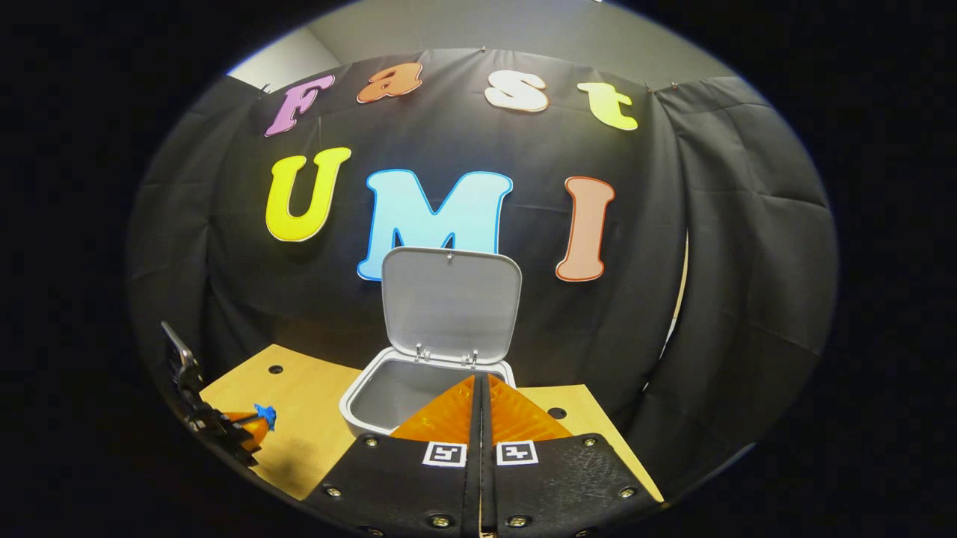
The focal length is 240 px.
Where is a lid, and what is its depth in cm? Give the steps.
Pixel: (450, 288)
Edges: (382, 298), (516, 312)
Size in pixels = √((516 - 382)² + (312 - 298)²) = 135 px
Actual size ≈ 18.5 cm
Depth = focal length × actual size / size in pixels = 240 × 18.5 / 135 = 32.9 cm
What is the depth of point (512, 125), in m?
0.495
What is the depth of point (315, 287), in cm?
54.0
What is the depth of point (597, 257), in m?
0.556
